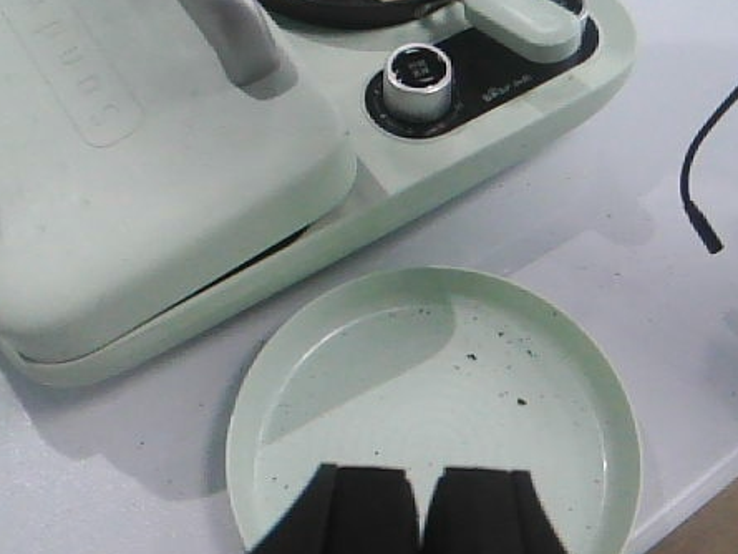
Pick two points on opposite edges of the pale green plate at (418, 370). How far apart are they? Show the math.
Actual size ≈ 18.3 cm
Edge pixels: (239, 394), (638, 441)
Size in pixels = √((638 - 239)² + (441 - 394)²) = 402 px
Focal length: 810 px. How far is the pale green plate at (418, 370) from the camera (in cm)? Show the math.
Depth = focal length · actual size / size in pixels = 810 · 18.3 / 402 = 36.9 cm
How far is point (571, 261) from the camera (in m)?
0.43
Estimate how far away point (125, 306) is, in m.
0.32
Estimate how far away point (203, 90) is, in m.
0.34
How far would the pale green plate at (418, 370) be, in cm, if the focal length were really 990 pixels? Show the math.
Depth = focal length · actual size / size in pixels = 990 · 18.3 / 402 = 45.1 cm
